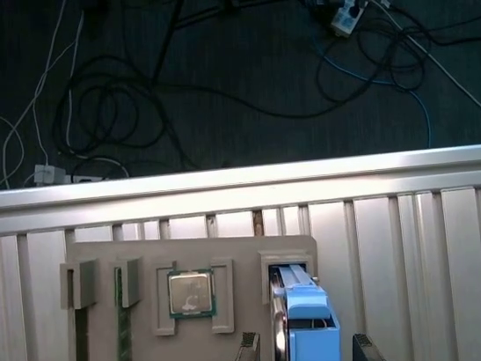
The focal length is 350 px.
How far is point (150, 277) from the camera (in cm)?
27.7
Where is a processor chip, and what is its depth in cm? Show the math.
Position in the image: (190, 288)
Endpoints: (190, 271), (192, 315)
Apparent span = √((192 − 190)² + (315 − 271)²) = 44 px
Physical span ≈ 3.5 cm
Depth = focal length × physical span / apparent span = 350 × 3.5 / 44 = 27.8 cm
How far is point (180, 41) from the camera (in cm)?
111.9
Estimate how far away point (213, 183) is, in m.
0.298
